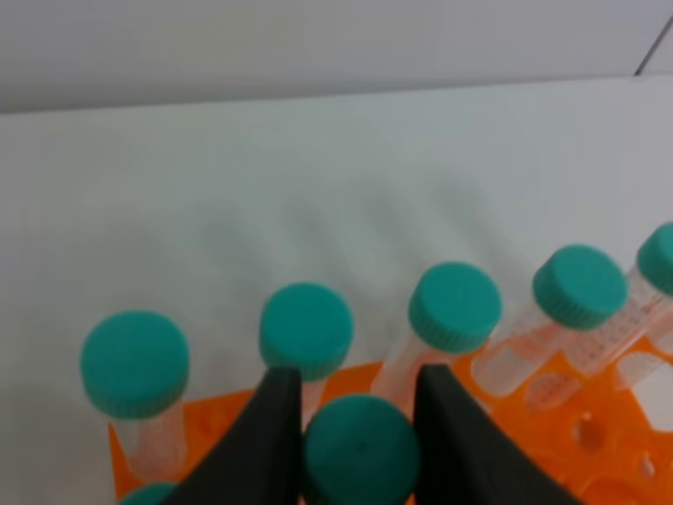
[request] The spot at pixel (x=115, y=394) is how far from the camera? Measure in cm. Answer in a sentence.
[reply] Looking through the camera, the spot at pixel (x=115, y=394) is about 12.1cm away.
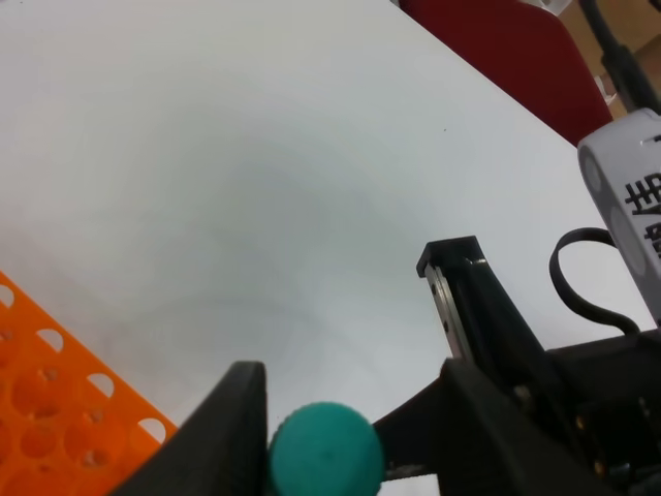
[request] The spot at pixel (x=80, y=280) is how far from the camera? Measure in cm. Answer in a sentence.
[reply] Looking through the camera, the spot at pixel (x=80, y=280) is about 38.9cm away.
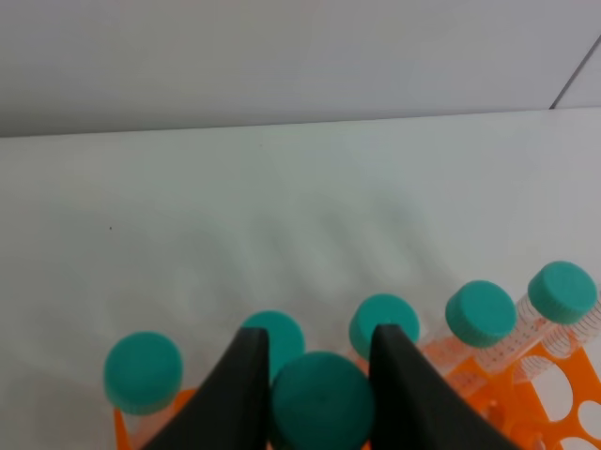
[request] The spot at pixel (x=303, y=86) is how far from the camera? Measure in cm. Answer in a sentence.
[reply] Looking through the camera, the spot at pixel (x=303, y=86) is about 34.7cm away.
